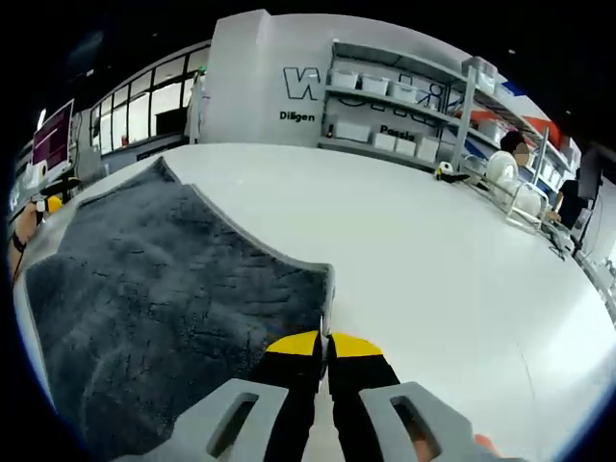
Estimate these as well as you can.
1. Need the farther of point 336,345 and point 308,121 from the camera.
Point 308,121.
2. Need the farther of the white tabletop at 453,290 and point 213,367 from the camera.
The white tabletop at 453,290.
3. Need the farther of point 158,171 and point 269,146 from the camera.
Point 269,146.
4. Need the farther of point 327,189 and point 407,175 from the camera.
Point 407,175.
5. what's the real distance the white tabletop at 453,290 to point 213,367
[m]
0.253m.
